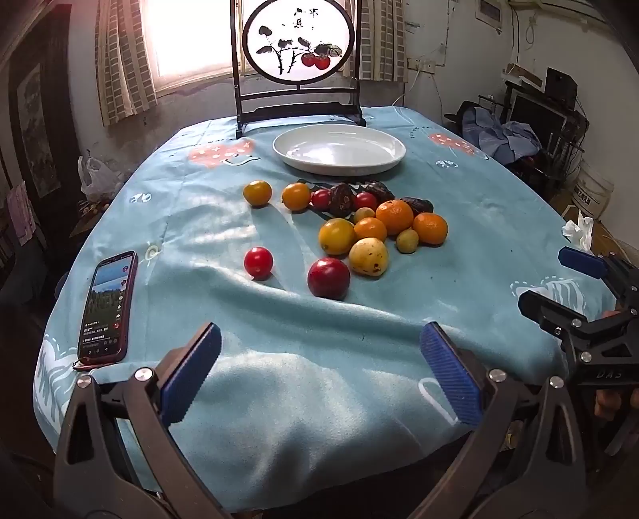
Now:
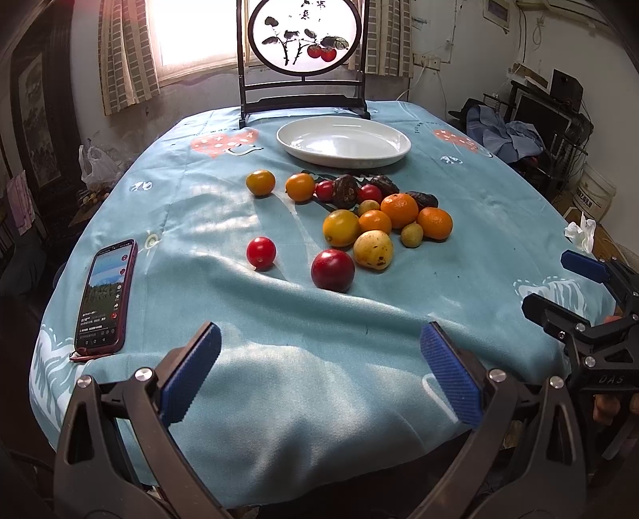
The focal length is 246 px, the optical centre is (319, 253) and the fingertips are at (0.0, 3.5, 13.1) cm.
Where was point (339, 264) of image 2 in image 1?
[335, 272]
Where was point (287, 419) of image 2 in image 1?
[286, 425]
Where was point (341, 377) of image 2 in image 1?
[338, 382]
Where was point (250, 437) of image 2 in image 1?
[250, 442]
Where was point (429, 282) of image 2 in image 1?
[425, 287]
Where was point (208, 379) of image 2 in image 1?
[208, 383]
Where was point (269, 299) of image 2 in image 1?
[267, 308]
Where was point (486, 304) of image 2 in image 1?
[483, 307]
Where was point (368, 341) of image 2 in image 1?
[365, 347]
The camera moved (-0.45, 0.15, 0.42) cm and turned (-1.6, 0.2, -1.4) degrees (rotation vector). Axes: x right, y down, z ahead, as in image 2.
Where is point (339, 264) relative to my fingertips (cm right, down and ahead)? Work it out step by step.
Match in image 1: (335, 272)
Lens distortion: small
Without the rotation = (335, 272) rotated by (1.6, -0.2, 1.4) degrees = (334, 265)
Parallax in x = 334 - 339 = -5 px, too small to triangulate
Depth: about 20.8 cm
Right of the camera = (x - centre x) * depth / focal length = (339 - 319) * 20.8 / 246 = 1.7 cm
Down from the camera = (y - centre y) * depth / focal length = (264 - 253) * 20.8 / 246 = 0.9 cm
From the fingertips = (right, down, depth) - fingertips = (1.7, 0.9, 20.8) - (0.0, 3.5, 13.1) = (1.7, -2.6, 7.7) cm
Would the fingertips close on that exact spot? no
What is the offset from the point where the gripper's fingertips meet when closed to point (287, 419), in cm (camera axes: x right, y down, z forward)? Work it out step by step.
Match in image 1: (286, 425)
Lens distortion: too large to triangulate
Depth: about 13.0 cm
Right of the camera: about -2.1 cm
Down from the camera: about 10.7 cm
From the fingertips = (right, down, depth) - fingertips = (-2.1, 10.7, 13.0) - (0.0, 3.5, 13.1) = (-2.1, 7.2, -0.1) cm
Would the fingertips close on that exact spot? no
